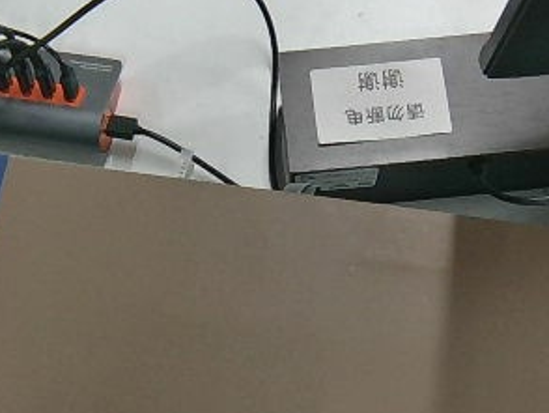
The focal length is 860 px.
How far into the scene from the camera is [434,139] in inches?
20.23

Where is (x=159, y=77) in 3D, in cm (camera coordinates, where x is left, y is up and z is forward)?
(8.0, 8.9, 61.3)

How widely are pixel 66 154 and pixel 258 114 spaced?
132mm

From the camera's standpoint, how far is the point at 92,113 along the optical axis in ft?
1.87

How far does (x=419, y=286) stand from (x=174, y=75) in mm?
257

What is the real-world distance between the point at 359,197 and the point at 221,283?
0.13 m

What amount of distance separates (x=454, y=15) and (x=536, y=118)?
13.2 centimetres

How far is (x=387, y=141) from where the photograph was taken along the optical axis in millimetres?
514

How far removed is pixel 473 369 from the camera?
16.95 inches

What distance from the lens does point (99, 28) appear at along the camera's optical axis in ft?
2.06

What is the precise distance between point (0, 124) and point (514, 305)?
345 millimetres

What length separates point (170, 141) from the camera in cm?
57.6

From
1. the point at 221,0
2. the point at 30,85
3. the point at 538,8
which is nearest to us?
the point at 538,8

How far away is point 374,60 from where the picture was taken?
533mm

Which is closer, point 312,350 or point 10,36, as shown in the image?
point 312,350

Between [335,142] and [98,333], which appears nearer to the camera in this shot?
[98,333]

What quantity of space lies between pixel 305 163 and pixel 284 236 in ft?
0.22

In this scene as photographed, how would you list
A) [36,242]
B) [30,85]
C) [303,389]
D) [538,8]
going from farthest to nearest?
[30,85], [36,242], [303,389], [538,8]

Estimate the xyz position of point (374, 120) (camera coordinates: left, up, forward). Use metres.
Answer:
(-0.059, 0.051, 0.519)

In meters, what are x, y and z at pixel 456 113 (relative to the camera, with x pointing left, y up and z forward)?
(-0.108, 0.055, 0.519)

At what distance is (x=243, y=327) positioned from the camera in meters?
0.44

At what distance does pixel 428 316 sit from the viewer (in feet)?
1.45
